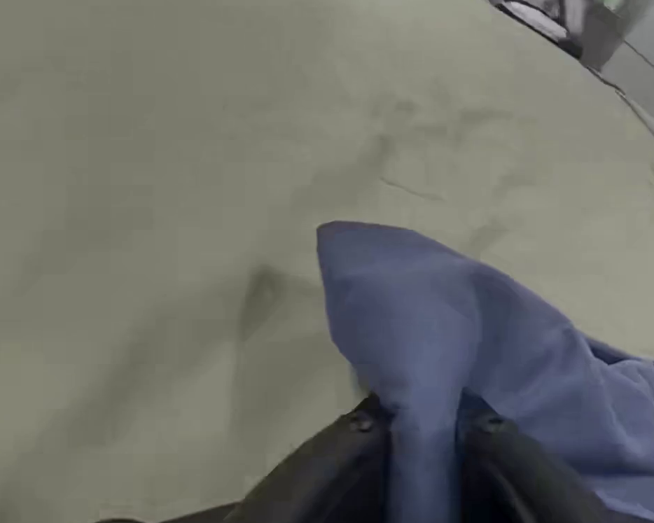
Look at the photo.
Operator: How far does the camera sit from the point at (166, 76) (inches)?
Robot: 7.7
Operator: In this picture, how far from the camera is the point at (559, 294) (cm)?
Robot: 19.9
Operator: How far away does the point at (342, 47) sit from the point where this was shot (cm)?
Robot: 28.4
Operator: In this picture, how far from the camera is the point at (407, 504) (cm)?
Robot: 8.6
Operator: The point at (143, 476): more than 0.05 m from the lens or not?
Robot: yep
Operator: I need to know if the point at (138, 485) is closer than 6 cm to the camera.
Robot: nope
